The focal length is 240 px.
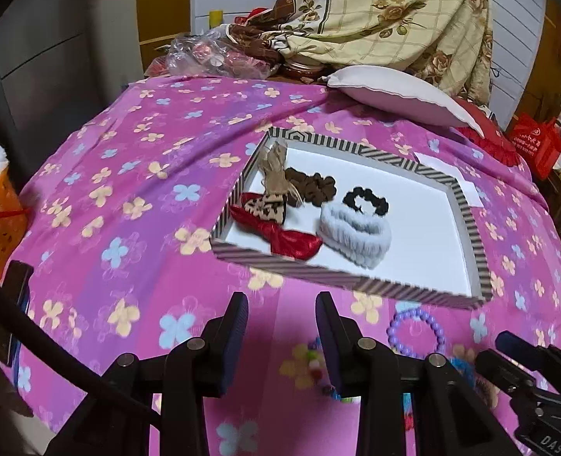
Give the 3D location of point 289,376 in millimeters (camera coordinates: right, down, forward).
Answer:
(8, 129, 180)

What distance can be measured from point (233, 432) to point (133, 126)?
0.574 metres

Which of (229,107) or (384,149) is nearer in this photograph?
(384,149)

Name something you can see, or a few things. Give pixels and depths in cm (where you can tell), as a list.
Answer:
- white pillow [395, 93]: 41.3 cm
- black scrunchie [366, 202]: 31.4 cm
- brown scrunchie [312, 186]: 29.4 cm
- striped-rim white tray [344, 280]: 21.8 cm
- phone [16, 284]
- red bow [282, 236]: 24.3 cm

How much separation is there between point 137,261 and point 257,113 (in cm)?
34.2

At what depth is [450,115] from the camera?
421 millimetres

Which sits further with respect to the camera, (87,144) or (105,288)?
(87,144)

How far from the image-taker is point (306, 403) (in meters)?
0.165

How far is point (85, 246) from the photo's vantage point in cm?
23.6

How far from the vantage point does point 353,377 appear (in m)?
0.063

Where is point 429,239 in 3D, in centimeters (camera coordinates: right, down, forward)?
(20.5, 1.4, 28.4)

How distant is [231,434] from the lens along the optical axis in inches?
5.58

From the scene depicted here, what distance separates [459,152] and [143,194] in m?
0.659

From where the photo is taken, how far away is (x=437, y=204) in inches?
13.02

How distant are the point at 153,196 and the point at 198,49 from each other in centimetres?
75.2

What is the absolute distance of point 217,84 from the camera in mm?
597

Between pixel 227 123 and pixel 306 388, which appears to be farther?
pixel 227 123

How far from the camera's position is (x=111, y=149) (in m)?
0.377
